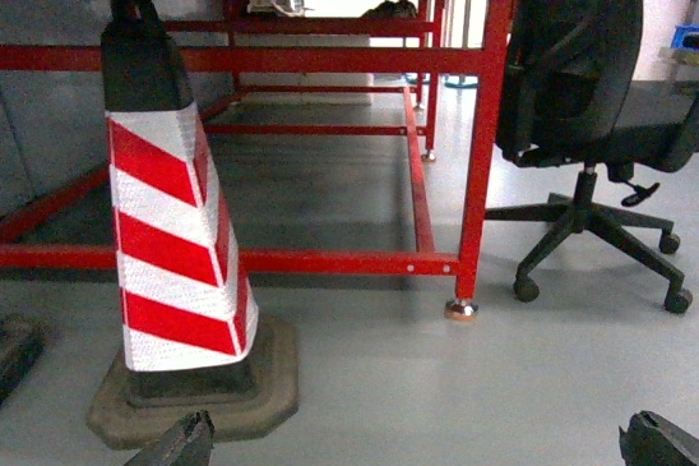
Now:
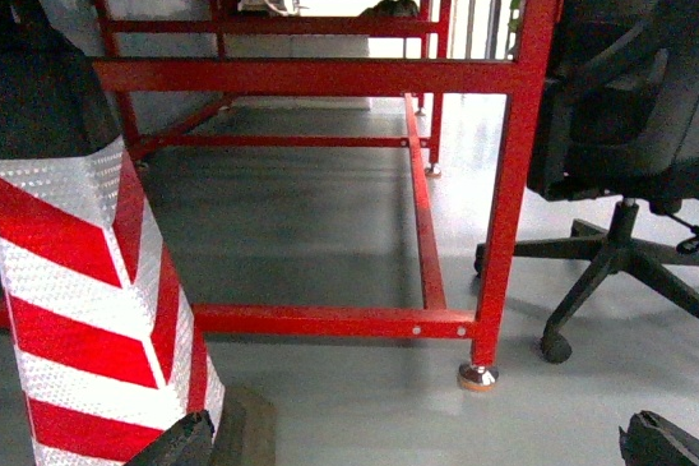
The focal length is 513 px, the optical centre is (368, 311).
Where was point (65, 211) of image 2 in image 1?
[162, 149]
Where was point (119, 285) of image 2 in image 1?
[195, 205]
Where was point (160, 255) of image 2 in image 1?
[218, 191]
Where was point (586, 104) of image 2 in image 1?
[547, 85]
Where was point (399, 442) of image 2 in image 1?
[396, 354]
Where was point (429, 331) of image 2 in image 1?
[420, 268]
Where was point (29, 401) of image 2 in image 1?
[125, 294]
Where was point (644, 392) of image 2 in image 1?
[597, 322]
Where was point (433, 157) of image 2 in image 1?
[428, 144]
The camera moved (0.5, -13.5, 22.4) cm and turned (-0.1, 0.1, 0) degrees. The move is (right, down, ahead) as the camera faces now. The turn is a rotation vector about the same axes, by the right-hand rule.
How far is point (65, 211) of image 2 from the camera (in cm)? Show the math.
Same point in image 1: (162, 149)
Lens distortion: small
With the camera's turn undone = (162, 149) rotated by (0.1, -0.1, 0) degrees = (161, 148)
Shift in x = 161 − 65 = 96 px
Pixels from centre = 161 − 368 = -207 px
Depth = (focal length × move right − pixels from centre × move ahead) ÷ shift = (513 × 0.5 − (-207) × 22.4) ÷ 96 = (256.5 − (-4636.8)) ÷ 96 = 4893.3 ÷ 96 = 51.0 cm
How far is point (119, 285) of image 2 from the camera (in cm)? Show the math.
Same point in image 1: (195, 205)
Lens distortion: small
With the camera's turn undone = (195, 205) rotated by (0.1, -0.1, 0) degrees = (194, 204)
Shift in y = 204 − 285 = -81 px
Pixels from centre = 204 − 311 = -107 px
Depth = (focal length × move down − pixels from centre × move ahead) ÷ shift = (513 × (-13.5) − (-107) × 22.4) ÷ (-81) = (-6925.5 − (-2396.8)) ÷ (-81) = -4528.7 ÷ (-81) = 55.9 cm
